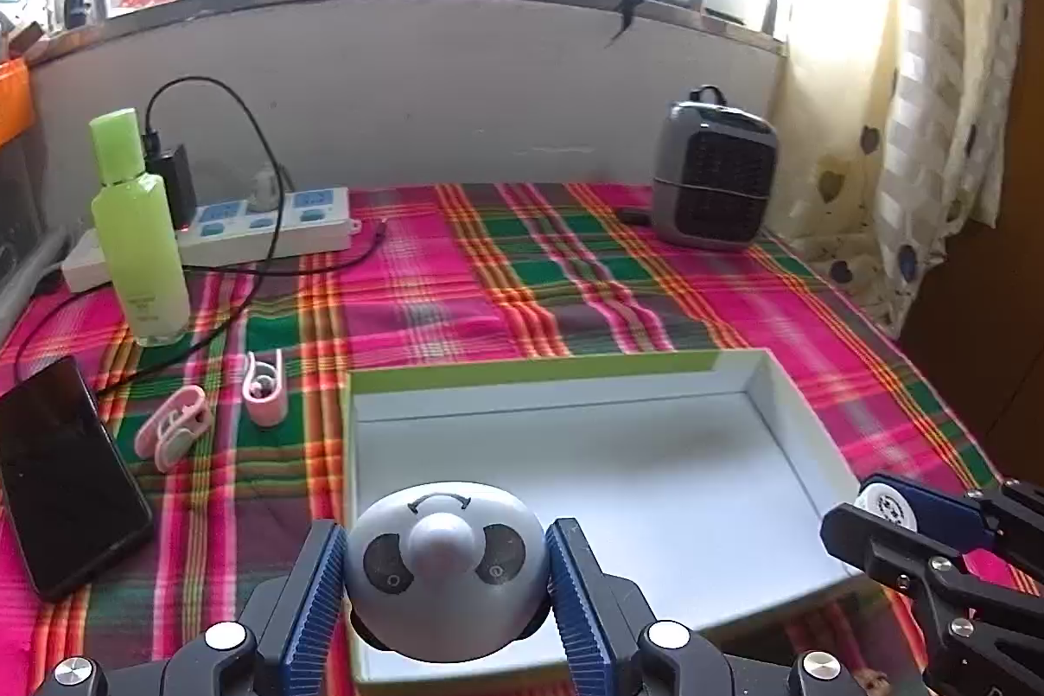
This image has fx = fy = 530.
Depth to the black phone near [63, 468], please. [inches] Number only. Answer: 9.0
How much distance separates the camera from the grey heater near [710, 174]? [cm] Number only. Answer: 38.5
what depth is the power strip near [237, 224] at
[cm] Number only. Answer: 39.0
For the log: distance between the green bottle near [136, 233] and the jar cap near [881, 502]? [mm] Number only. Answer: 379
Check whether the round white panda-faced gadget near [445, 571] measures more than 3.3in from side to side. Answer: No.
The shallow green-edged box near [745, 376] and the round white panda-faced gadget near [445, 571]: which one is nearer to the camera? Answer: round white panda-faced gadget
